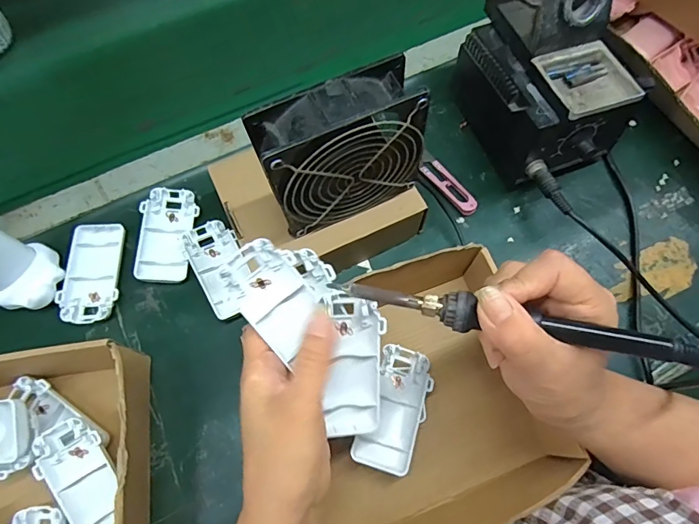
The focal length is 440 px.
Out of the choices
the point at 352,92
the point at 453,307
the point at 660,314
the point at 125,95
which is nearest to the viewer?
the point at 453,307

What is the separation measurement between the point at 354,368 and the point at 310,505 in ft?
0.282

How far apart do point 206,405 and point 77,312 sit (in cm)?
14.6

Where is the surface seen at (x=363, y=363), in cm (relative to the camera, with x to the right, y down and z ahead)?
(1.0, 6.9, 30.0)

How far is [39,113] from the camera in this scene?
0.529 m

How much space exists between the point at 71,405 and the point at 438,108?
0.462 meters

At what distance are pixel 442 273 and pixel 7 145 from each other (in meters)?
0.494

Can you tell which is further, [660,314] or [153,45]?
[153,45]

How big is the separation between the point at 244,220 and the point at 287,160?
119 millimetres

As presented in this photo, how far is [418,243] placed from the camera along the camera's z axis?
0.435 meters

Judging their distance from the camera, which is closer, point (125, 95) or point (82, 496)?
point (82, 496)

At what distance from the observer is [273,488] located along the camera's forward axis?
0.789ft

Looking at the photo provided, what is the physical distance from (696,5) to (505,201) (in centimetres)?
28.2

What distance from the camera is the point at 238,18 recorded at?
58.7 centimetres

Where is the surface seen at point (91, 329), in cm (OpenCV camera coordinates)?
(-23.3, 6.1, 40.7)

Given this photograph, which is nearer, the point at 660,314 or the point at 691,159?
the point at 660,314

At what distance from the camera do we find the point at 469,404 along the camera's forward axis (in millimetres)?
368

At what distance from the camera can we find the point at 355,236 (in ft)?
1.307

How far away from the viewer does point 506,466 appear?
13.97 inches

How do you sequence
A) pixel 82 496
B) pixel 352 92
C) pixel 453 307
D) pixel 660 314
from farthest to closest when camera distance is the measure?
1. pixel 660 314
2. pixel 82 496
3. pixel 352 92
4. pixel 453 307

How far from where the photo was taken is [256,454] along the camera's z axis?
25.1cm

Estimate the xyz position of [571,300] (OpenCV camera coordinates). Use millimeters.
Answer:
(119, 21, 233)

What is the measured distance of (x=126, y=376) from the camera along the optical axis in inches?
13.28
